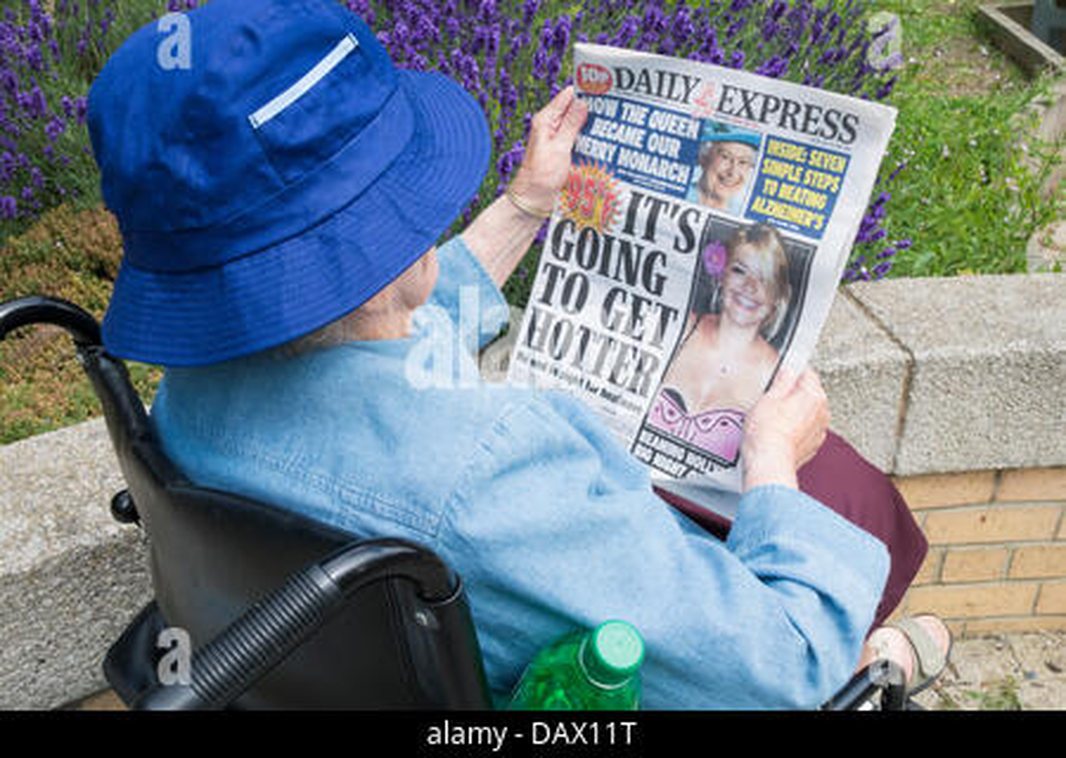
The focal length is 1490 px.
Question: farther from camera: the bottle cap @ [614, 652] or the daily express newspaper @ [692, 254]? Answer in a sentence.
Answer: I'd go with the daily express newspaper.

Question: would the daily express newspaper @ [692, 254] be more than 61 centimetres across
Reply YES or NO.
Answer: NO.

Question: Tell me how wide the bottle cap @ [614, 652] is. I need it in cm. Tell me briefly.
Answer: roughly 3.7 centimetres

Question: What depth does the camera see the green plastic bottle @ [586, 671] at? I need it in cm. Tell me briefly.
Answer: Somewhere near 94.9 centimetres.

